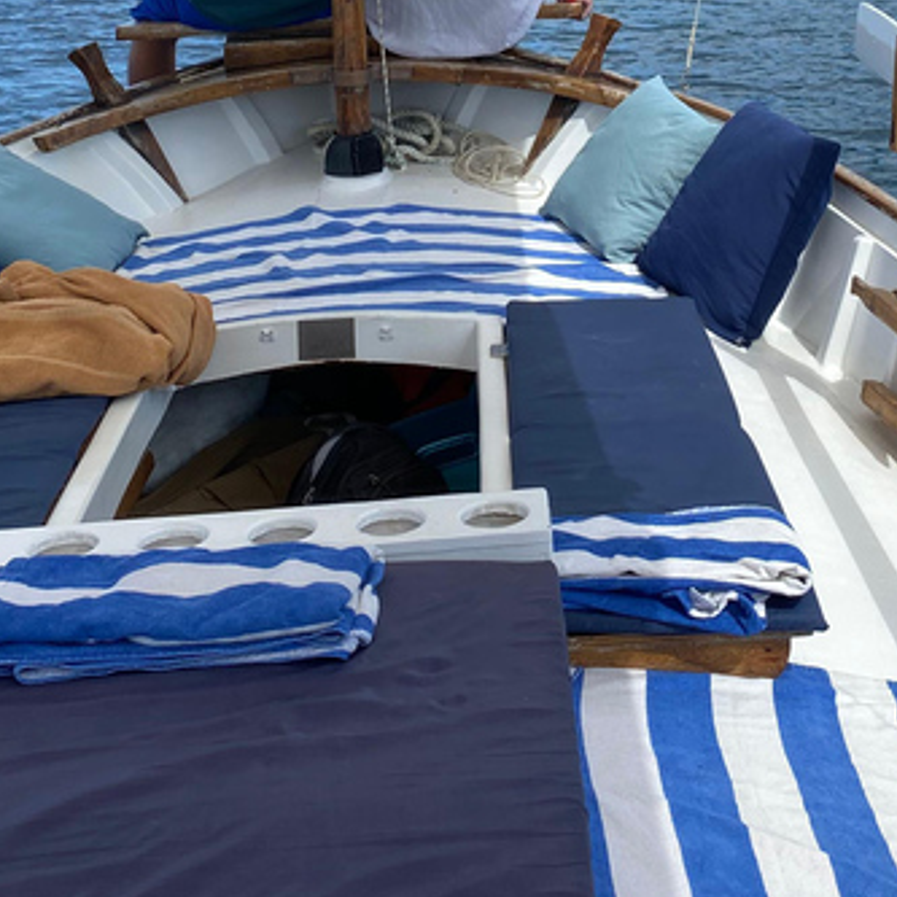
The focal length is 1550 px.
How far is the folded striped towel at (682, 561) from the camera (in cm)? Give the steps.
Edges: (559, 580), (809, 566)
True size ≈ 35.1 cm
Apparent size = √((809 - 559)² + (580 - 566)²) = 250 px
Depth = focal length · true size / apparent size = 1550 · 35.1 / 250 = 217.6 cm
